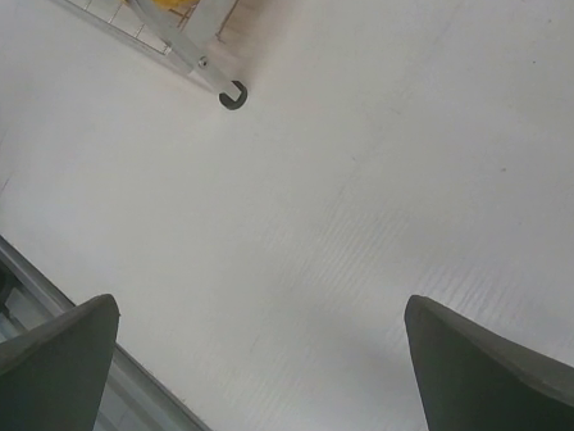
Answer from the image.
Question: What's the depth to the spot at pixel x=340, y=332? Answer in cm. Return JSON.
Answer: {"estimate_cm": 33.9}

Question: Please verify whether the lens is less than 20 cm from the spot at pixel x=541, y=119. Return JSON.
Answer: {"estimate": false}

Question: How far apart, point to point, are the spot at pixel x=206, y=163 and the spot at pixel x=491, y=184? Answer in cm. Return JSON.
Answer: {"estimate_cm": 22.0}

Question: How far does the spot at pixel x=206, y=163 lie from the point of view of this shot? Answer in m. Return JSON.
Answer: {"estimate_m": 0.420}

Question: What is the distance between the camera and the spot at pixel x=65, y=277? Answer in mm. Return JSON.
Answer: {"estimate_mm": 456}

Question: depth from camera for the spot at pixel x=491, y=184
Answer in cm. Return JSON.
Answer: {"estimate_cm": 32.5}

